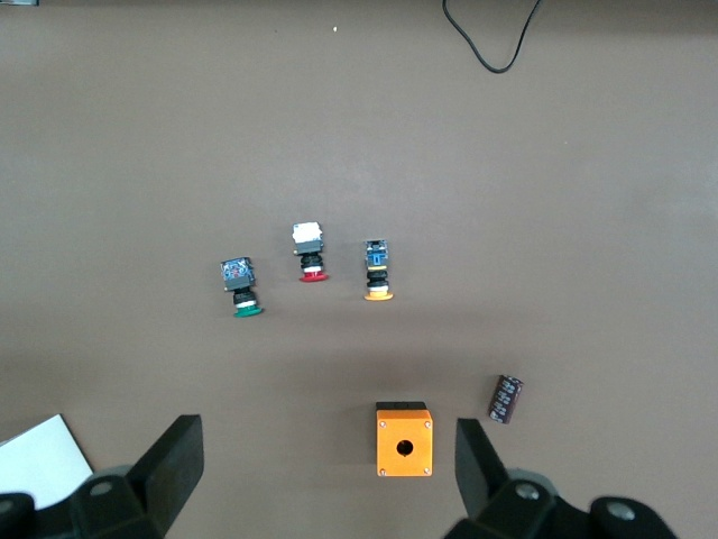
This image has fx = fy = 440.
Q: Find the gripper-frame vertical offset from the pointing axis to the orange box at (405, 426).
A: Down by 0.188m
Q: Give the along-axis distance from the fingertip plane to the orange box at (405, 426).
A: 0.382m
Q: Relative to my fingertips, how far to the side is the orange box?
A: Right by 0.072m
